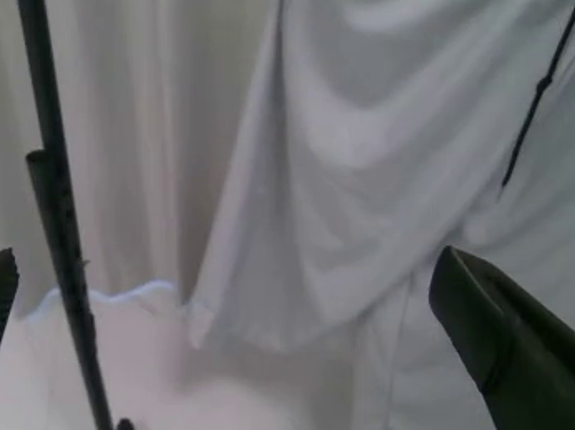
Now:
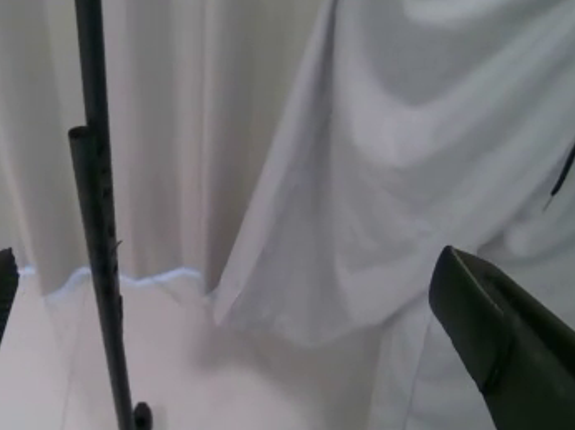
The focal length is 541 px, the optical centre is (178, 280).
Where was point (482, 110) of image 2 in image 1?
[430, 108]
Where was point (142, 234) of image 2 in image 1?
[112, 251]
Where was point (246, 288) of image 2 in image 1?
[219, 296]
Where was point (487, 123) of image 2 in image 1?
[435, 121]
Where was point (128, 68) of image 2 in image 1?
[86, 87]
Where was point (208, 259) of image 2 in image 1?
[180, 271]
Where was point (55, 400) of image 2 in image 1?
[37, 424]
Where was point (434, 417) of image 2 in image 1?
[412, 409]
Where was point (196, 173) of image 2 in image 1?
[162, 186]
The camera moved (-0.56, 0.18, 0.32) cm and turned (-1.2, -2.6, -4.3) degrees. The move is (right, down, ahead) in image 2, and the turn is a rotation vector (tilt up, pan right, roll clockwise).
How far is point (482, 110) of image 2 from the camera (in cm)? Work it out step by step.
In image 1: (430, 108)
Lens distortion: small
Corrected for the turn = (430, 108) rotated by (1.2, 2.6, 4.3) degrees = (475, 112)
Parallax in x = 475 - 482 = -7 px, too small to triangulate
Estimated depth ≈ 45.3 cm
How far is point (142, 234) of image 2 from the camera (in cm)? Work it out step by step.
In image 1: (112, 251)
Lens distortion: small
Corrected for the turn = (112, 251) rotated by (1.2, 2.6, 4.3) degrees = (139, 236)
Parallax in x = 139 - 142 = -3 px, too small to triangulate
Estimated depth ≈ 133.1 cm
